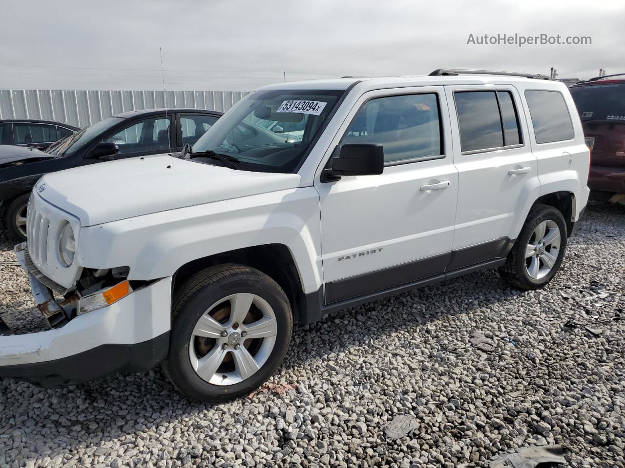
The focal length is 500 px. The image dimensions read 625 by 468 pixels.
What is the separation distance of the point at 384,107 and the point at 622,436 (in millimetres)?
2487

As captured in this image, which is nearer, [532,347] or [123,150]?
[532,347]

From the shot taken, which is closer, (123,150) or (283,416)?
(283,416)

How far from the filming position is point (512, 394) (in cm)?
317

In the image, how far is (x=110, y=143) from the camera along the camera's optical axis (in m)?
6.12

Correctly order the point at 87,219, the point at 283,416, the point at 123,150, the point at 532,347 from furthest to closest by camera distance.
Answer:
the point at 123,150
the point at 532,347
the point at 283,416
the point at 87,219

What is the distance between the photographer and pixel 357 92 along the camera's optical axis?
339 centimetres

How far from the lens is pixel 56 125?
9.38 m

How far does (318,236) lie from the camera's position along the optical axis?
3.17m

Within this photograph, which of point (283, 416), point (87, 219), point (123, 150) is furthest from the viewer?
point (123, 150)

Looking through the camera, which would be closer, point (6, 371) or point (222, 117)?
point (6, 371)

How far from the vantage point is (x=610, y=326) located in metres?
4.09

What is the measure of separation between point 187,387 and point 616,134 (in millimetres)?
7028

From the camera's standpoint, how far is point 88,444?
2715mm

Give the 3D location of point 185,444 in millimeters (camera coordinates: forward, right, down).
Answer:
(2711, -695, 1154)

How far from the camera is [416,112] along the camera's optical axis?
367 cm

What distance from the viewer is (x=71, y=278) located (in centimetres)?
261

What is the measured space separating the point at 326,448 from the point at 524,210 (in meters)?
2.79

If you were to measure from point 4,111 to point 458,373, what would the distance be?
58.7 ft

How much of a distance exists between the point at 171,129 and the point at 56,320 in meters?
4.37

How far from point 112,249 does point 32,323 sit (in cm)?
167

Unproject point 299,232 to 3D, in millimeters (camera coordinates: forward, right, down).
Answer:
(3045, -82, -10)

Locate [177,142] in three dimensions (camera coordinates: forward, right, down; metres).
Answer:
(6.58, -1.79, -1.21)
